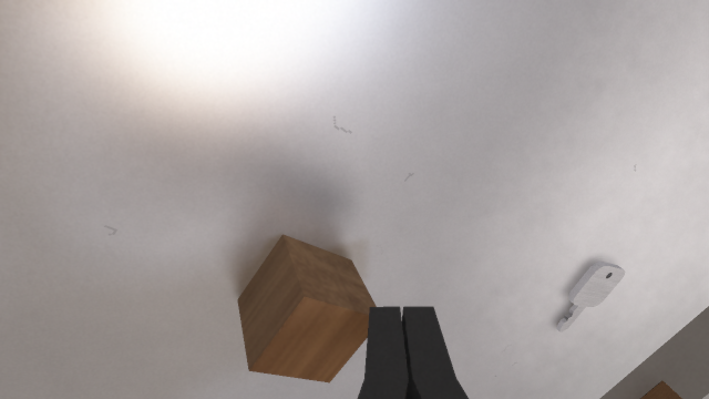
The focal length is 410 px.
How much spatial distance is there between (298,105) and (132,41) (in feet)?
0.134

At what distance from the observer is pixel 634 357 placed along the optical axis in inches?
11.50

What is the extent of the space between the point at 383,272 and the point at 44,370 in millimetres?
114

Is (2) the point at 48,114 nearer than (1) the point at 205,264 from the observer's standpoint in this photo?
Yes

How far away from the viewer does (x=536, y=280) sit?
0.645ft

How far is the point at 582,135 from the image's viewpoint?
0.509 ft

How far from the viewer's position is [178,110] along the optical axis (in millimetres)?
101

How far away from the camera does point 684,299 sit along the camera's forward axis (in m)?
0.269

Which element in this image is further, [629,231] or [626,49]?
[629,231]

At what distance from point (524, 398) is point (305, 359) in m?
0.205

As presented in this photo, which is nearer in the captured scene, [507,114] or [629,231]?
[507,114]

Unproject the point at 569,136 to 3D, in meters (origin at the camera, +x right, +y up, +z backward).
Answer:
(0.081, 0.023, -0.153)

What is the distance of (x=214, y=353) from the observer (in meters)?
0.148

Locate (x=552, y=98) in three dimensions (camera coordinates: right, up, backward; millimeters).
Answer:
(68, 35, -140)

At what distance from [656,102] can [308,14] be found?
0.143 metres

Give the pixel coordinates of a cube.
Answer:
(304,313)

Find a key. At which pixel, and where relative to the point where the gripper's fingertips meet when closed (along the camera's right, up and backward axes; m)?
[592,290], offset (0.111, -0.010, -0.092)

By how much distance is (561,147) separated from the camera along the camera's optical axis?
15.5 centimetres

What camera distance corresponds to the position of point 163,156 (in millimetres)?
106
